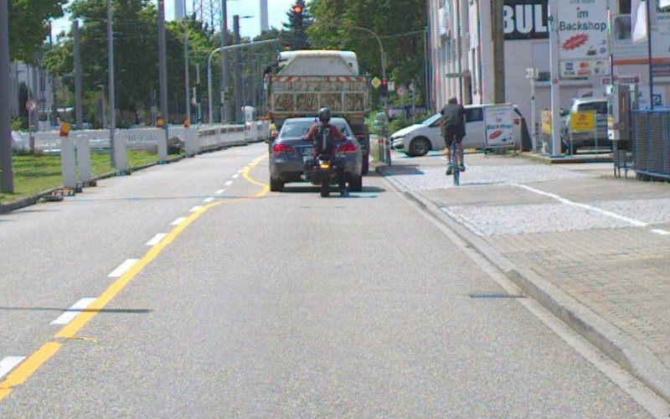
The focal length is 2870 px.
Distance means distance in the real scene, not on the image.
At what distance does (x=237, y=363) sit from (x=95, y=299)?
625 centimetres

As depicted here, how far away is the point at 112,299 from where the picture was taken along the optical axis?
23124 mm

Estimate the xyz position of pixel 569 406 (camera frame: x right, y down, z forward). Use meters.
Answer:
(1.21, 1.00, 14.78)

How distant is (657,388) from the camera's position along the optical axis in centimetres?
1585

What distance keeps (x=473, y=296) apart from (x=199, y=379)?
7.63 meters

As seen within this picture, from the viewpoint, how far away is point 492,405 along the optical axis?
14793mm

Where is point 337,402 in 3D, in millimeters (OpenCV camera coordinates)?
(13, 997, 14939)

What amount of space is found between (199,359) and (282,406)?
2.91 m

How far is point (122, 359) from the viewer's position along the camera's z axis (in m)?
17.4

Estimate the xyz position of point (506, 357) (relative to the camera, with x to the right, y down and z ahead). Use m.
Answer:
(1.06, 0.91, 17.83)

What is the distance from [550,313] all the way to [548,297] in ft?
7.10

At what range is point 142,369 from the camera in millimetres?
16721

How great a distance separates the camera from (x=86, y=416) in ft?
46.3

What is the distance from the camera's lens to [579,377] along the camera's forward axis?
1634cm

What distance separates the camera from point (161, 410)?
14.5 m

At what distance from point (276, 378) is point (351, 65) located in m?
59.6

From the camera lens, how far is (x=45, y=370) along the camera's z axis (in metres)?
17.0
